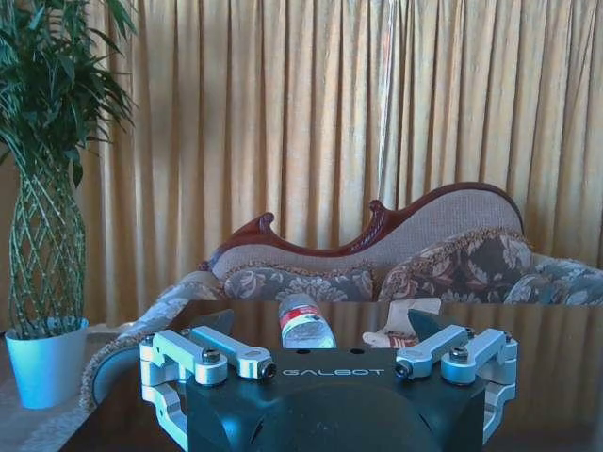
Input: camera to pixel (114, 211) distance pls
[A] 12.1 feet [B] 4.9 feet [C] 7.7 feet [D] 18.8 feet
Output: C
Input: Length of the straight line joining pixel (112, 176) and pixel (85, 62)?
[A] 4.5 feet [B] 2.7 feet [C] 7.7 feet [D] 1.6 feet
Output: B
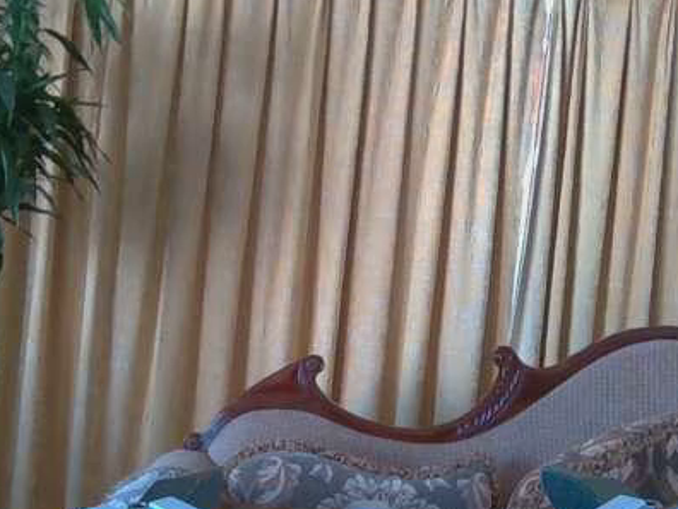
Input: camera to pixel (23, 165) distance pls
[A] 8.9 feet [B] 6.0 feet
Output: B
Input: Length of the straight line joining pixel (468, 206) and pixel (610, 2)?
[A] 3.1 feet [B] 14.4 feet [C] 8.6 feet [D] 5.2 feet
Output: A
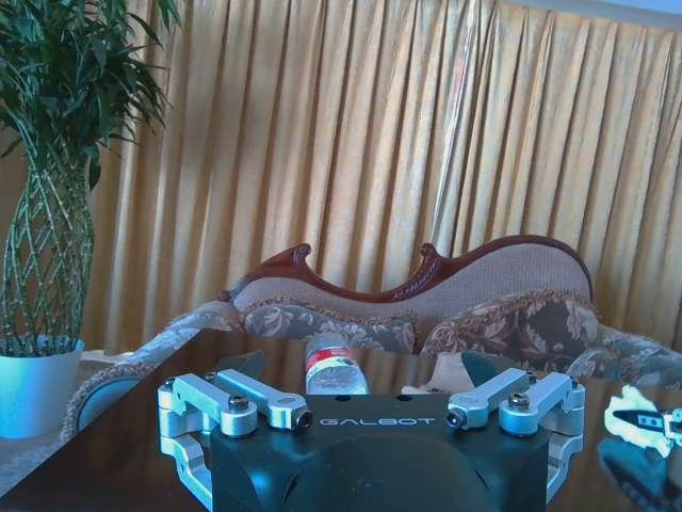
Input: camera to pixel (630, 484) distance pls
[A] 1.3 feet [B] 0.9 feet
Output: A
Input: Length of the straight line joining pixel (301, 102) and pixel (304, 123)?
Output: 0.4 feet
